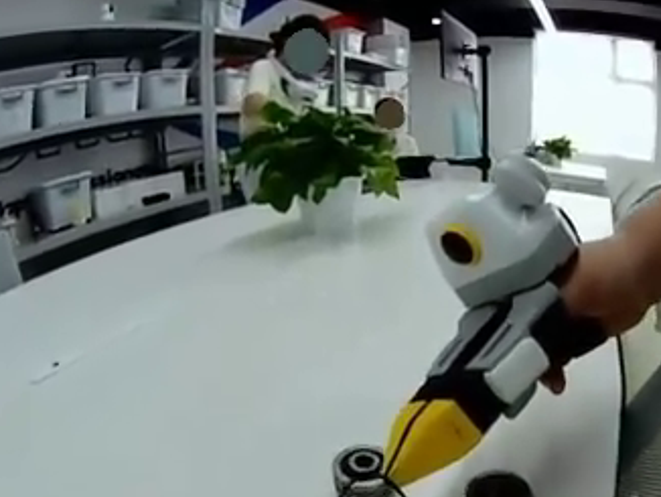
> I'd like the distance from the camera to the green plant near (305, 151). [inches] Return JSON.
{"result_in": 34.8}
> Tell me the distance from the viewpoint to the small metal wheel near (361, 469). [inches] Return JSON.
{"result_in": 9.5}
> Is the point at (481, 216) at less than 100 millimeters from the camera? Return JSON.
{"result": false}
